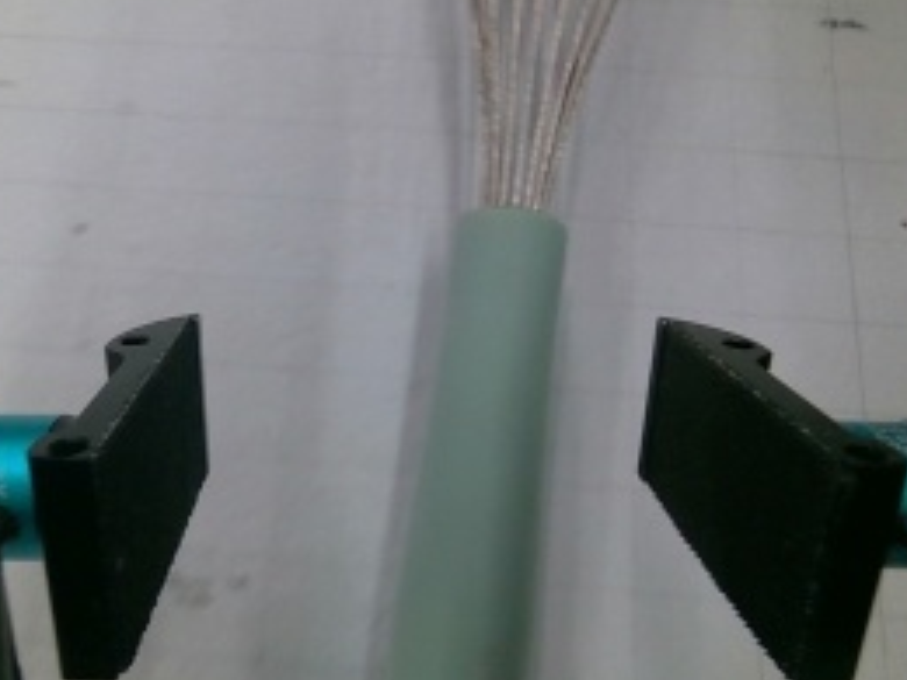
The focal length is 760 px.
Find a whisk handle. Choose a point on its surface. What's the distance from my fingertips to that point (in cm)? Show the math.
Where the fingertips would meet: at (417, 385), depth ≈ 11.4 cm
Whisk handle: at (458, 653), depth ≈ 12.7 cm
Forward = object depth − fingertip depth = 12.7 − 11.4 = 1.3 cm
Right of the fingertips ≈ 0.8 cm
Down from the fingertips ≈ 4.6 cm
Total distance = √(forward² + right² + down²) = √(1.3² + 0.8² + 4.6²) = 4.8 cm
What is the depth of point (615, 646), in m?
0.15
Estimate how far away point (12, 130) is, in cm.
18.0
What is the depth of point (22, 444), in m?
0.08
